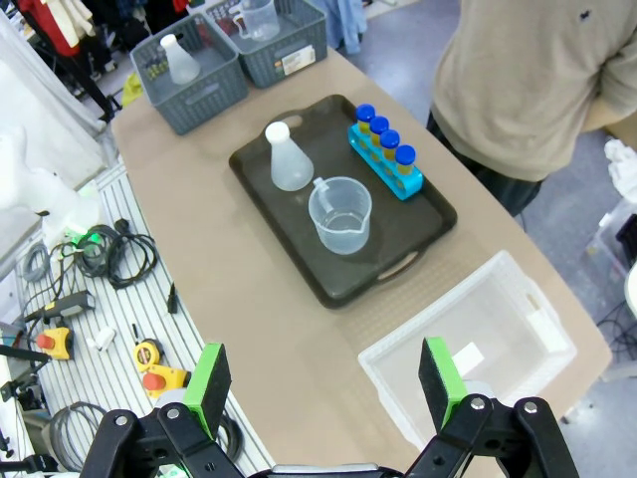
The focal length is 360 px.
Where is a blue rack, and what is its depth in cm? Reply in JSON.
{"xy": [403, 184], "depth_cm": 60.9}
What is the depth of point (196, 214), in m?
0.71
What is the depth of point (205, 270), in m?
0.66
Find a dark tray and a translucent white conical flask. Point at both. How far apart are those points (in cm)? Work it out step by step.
Dark tray: pixel (405, 226), depth ~ 63.6 cm
Translucent white conical flask: pixel (293, 168), depth ~ 64.1 cm
Offset across the image ~ 22.8 cm
Depth offset = 64.1 - 63.6 = 0.5 cm
Distance = sqrt(offset across the image**2 + depth offset**2) = sqrt(22.8**2 + 0.5**2) = 22.8 cm
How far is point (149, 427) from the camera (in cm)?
9.1
